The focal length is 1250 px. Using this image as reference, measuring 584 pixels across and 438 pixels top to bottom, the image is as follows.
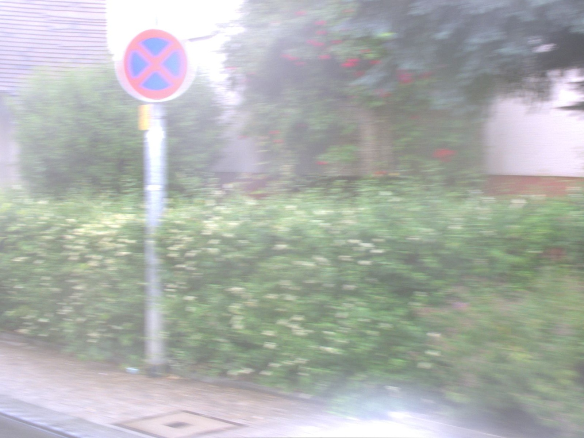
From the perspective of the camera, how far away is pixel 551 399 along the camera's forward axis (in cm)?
679

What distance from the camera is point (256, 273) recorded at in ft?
31.3

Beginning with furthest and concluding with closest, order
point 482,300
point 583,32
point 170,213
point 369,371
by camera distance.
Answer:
point 170,213 > point 583,32 > point 369,371 > point 482,300

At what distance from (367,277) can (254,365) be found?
65.7 inches

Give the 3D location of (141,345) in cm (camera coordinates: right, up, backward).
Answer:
(-128, -107, -1067)

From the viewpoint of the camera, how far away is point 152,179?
18.9 metres

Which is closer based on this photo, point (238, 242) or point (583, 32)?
point (583, 32)

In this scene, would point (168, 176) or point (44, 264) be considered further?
point (168, 176)

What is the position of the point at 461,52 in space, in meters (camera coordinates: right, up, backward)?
(1.35, 1.32, -9.96)

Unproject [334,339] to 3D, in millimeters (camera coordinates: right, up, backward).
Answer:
(285, -803, -8395)

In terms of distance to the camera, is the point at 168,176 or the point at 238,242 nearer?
the point at 238,242

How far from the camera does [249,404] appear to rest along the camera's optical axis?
8991mm

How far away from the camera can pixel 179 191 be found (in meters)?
19.0

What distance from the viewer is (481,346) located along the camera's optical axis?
23.5 ft

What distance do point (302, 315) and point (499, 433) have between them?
1862 millimetres

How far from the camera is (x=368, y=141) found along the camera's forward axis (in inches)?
716

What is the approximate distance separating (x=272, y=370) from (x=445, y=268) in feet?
7.38

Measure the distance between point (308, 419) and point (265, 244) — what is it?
132 centimetres

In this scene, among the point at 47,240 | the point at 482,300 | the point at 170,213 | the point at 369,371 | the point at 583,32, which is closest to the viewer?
the point at 482,300

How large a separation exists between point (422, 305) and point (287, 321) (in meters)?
1.60

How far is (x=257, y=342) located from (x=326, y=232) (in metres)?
1.22

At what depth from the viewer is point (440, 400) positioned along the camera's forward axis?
781 cm

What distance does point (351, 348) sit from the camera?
8.10 meters
